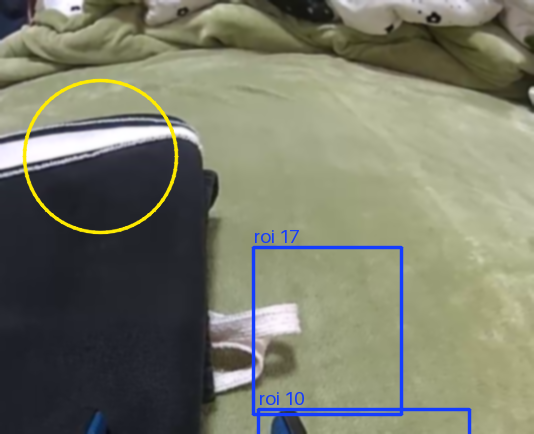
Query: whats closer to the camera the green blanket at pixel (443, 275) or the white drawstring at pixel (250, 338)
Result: white drawstring
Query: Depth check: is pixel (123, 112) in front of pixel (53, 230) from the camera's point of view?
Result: nope
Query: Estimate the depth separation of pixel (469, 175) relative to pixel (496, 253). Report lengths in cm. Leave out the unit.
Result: 9.6
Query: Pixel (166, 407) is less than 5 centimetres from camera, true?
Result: nope
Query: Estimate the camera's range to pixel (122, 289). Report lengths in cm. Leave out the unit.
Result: 15.2
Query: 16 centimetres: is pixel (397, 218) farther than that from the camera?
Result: yep
